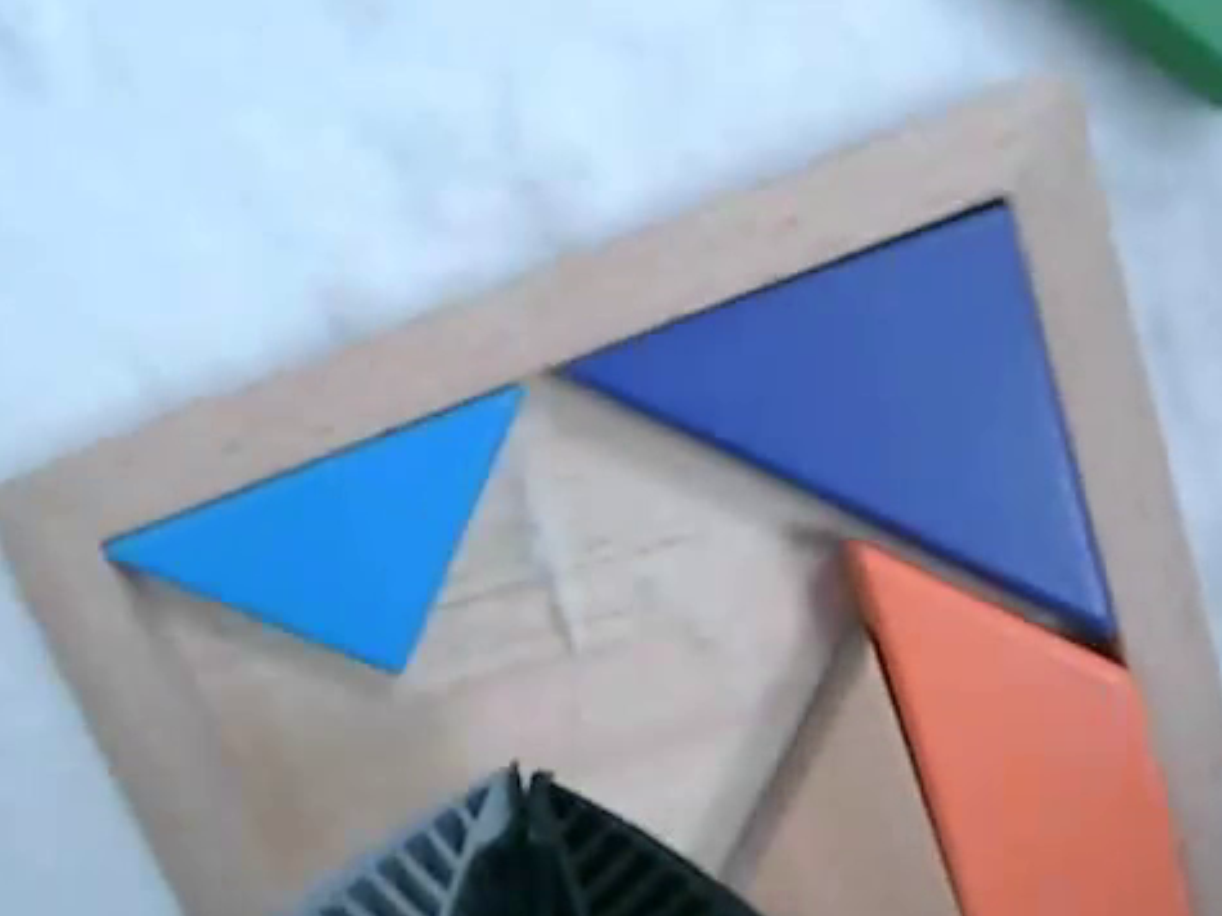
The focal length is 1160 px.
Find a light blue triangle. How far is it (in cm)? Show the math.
Position in the image: (330, 531)
Opposite edges: (310, 464), (391, 670)
Size in the image = √((391 − 310)² + (670 − 464)²) = 221 px
Actual size ≈ 2.4 cm
Distance = focal length × actual size ÷ size in the image = 1160 × 2.4 ÷ 221 = 12.6 cm
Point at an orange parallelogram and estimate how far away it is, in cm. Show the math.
Position in the image: (1040, 783)
Opposite edges: (929, 817), (1148, 748)
Size in the image = √((1148 − 929)² + (817 − 748)²) = 230 px
Actual size ≈ 2.5 cm
Distance = focal length × actual size ÷ size in the image = 1160 × 2.5 ÷ 230 = 12.6 cm
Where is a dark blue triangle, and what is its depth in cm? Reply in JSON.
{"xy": [873, 394], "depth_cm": 12.3}
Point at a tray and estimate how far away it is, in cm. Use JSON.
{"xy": [52, 536], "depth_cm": 12.5}
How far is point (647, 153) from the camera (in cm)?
12.5
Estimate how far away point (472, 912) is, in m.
0.107
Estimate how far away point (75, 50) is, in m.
0.122
